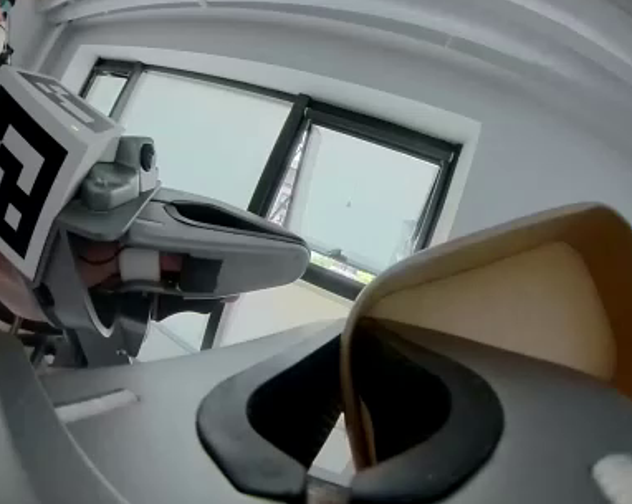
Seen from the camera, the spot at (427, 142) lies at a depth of 1.03 meters.
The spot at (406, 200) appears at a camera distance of 1.28 meters.
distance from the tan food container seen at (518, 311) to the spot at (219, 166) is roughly 1.56 meters
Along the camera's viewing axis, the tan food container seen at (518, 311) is 0.12 meters out.
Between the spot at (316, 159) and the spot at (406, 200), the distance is 0.56 meters.
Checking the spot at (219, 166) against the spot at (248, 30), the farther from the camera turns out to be the spot at (219, 166).
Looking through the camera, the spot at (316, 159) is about 1.36 meters away.
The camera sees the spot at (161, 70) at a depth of 1.43 meters.
